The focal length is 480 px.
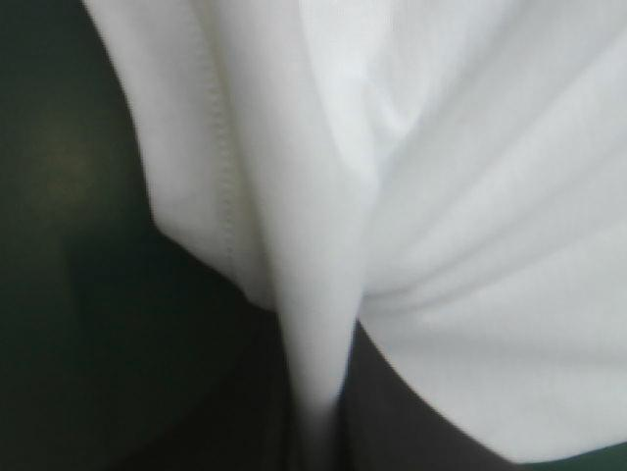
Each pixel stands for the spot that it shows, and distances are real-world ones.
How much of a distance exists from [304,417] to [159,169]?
5.5 cm

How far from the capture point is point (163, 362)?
11.6 cm

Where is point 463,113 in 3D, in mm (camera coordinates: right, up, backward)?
(33, 21, -105)

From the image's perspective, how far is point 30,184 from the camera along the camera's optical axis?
0.330 feet

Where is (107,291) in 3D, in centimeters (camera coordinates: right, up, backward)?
(-4.5, -1.8, -10.9)

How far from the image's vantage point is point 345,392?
79 millimetres

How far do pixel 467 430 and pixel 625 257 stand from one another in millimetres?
58

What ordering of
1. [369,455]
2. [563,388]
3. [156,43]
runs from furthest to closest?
[563,388] > [156,43] > [369,455]

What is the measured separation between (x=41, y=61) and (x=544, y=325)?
0.409ft

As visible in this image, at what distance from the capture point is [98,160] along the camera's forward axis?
0.10 m

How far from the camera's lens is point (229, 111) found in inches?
3.75

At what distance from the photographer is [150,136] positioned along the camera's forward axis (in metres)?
0.10

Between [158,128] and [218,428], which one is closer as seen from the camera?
[218,428]

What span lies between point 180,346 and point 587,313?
3.90 inches

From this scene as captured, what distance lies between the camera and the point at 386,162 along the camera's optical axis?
104mm

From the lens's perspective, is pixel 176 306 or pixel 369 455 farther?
pixel 176 306

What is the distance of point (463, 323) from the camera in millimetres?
117

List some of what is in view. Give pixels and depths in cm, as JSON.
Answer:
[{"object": "T-shirt", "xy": [470, 196], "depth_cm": 11.0}]
